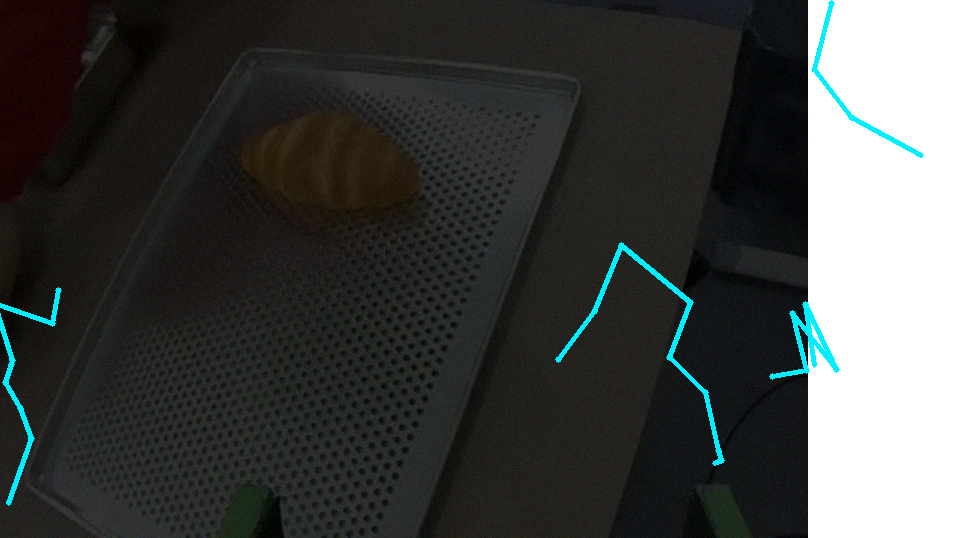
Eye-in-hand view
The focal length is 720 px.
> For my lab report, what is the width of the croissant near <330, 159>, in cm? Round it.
7
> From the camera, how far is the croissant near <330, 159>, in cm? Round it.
46
